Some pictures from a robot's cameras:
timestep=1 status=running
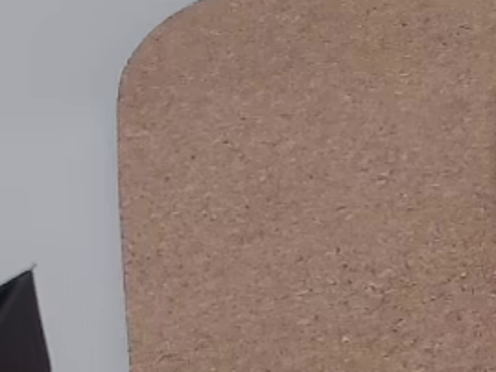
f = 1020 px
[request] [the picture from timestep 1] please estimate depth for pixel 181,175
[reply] 32.2 centimeters.
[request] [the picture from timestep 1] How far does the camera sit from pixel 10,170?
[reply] 34.0 centimeters.
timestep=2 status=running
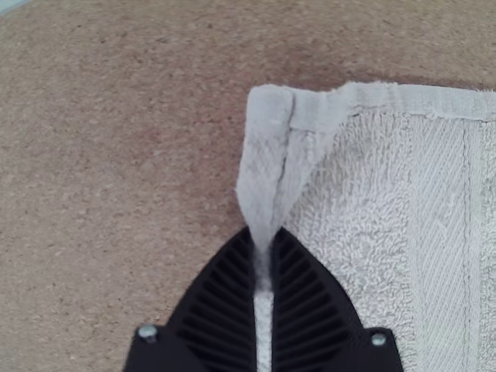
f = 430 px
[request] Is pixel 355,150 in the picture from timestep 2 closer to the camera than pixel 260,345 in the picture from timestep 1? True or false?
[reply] True.
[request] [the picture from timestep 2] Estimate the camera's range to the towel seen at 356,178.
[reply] 12.6 centimeters.
